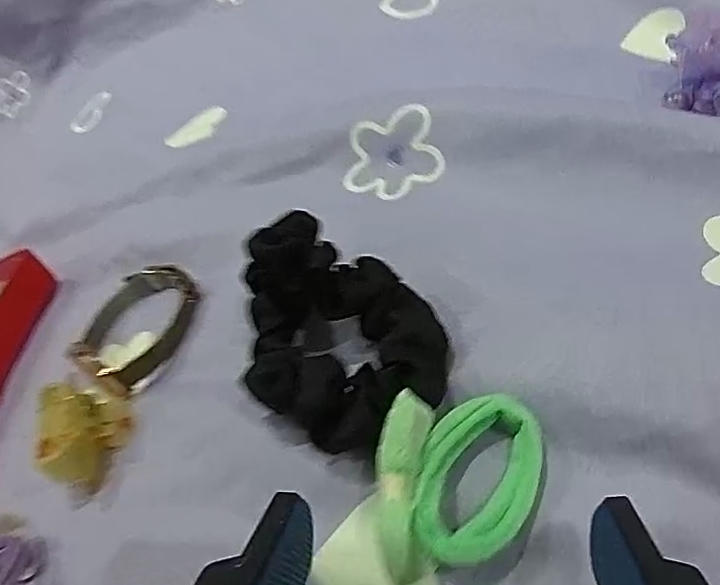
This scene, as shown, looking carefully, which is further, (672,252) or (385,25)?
(385,25)

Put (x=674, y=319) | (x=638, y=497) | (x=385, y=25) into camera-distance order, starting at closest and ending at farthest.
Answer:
(x=638, y=497) → (x=674, y=319) → (x=385, y=25)

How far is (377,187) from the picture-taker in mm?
237

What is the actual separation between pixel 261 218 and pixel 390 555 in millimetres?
161

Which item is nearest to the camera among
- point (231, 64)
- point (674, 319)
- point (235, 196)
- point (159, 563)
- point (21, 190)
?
point (674, 319)

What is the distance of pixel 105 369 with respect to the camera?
22.4 centimetres

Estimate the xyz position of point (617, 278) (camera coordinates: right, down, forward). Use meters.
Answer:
(0.075, -0.005, 0.168)

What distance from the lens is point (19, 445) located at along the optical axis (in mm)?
243

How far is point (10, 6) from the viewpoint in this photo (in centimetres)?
43.9

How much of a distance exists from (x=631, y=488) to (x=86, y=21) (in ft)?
1.68

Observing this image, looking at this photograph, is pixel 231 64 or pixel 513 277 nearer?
pixel 513 277

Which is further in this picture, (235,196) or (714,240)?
(235,196)

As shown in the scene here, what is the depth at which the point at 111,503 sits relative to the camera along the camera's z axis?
0.20m

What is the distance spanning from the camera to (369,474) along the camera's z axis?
16.4 cm

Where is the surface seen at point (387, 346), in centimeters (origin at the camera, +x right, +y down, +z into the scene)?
(0.7, 1.5, 16.6)

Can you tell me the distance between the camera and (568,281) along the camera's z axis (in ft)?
0.57

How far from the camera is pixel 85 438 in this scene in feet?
0.67

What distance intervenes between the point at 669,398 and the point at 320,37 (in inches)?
11.15

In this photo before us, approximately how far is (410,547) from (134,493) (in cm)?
11.3

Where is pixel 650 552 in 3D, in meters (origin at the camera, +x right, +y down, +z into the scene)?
(0.047, 0.042, 0.085)

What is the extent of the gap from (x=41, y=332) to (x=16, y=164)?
22.5 centimetres

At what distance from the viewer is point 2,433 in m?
0.26

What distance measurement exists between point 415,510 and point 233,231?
0.16 metres
